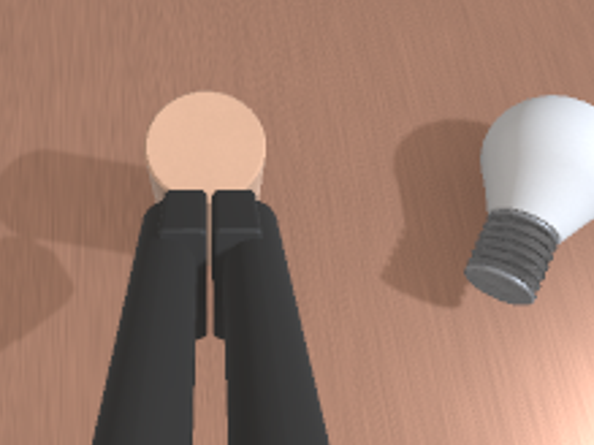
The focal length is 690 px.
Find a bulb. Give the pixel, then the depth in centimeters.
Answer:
[541, 191], 17.1 centimeters

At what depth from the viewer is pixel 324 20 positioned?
211mm

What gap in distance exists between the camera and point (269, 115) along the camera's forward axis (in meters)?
0.200

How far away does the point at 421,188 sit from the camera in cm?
19.8

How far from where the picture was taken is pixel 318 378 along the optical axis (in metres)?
0.180

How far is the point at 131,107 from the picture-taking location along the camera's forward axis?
0.196 m

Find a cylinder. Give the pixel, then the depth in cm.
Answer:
(204, 147), 13.8 cm
